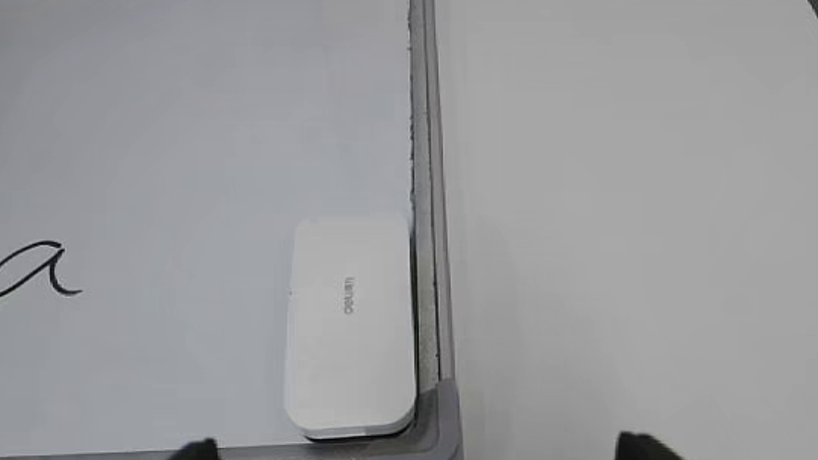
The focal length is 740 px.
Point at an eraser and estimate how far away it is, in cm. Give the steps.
Location: (347, 321)
Edges: (286, 329), (413, 324)
Size in pixels = sqrt((413 - 286)^2 + (329 - 324)^2) = 127 px
Physical size ≈ 6.1 cm
Distance = focal length * physical size / size in pixels = 740 * 6.1 / 127 = 35.5 cm
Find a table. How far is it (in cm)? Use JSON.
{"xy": [661, 224], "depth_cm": 42.4}
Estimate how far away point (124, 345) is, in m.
0.39
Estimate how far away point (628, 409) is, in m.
0.36
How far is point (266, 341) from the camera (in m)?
0.39
